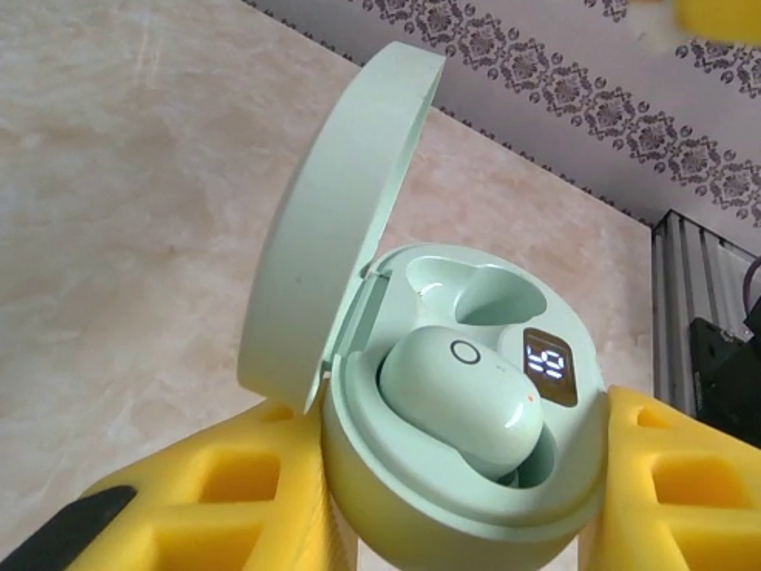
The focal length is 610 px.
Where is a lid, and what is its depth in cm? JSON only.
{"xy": [326, 230], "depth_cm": 6.8}
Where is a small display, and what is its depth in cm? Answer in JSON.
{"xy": [550, 369], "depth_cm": 8.8}
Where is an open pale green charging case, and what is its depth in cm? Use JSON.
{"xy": [442, 480], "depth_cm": 6.6}
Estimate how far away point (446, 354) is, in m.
0.075
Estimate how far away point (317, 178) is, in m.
0.069
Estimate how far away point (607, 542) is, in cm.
6.5
